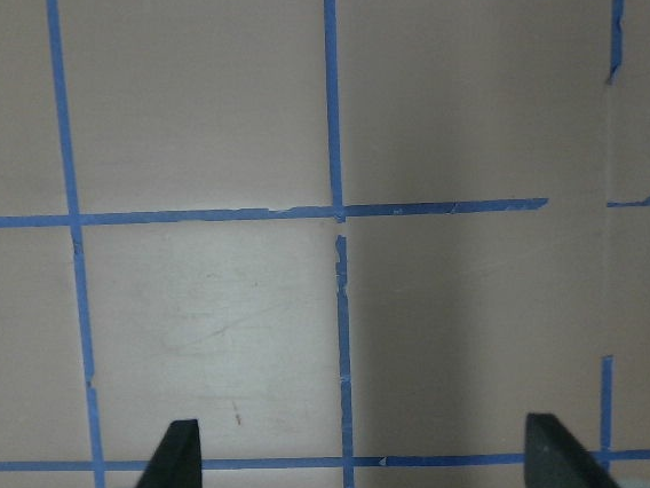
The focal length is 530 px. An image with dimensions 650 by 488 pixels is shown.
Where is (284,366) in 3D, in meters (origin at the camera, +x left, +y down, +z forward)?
(0.038, 0.113, 0.495)

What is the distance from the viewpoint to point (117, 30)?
17.88 inches

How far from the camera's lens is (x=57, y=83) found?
18.14 inches

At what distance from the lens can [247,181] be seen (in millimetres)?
472

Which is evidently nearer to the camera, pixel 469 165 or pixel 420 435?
pixel 469 165

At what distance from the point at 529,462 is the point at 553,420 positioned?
0.01 metres

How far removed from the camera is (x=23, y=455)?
509 millimetres

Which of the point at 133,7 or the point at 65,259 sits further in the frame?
the point at 65,259

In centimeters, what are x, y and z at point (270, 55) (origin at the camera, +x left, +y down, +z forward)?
(4.7, -16.3, 45.7)

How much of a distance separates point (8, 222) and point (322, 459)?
1.193ft

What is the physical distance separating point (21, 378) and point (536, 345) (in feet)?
1.58

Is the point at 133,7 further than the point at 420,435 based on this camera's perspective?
No

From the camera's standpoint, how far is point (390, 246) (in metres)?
0.48

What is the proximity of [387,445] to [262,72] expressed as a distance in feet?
1.18

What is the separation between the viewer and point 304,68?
458mm

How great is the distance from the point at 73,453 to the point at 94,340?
11.5cm

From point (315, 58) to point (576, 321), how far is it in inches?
13.07

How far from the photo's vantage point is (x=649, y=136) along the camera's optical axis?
465 mm

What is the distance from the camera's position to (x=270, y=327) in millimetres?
490

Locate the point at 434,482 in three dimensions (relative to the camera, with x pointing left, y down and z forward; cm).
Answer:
(-10.4, 22.7, 51.0)

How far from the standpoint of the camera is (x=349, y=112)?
463 millimetres
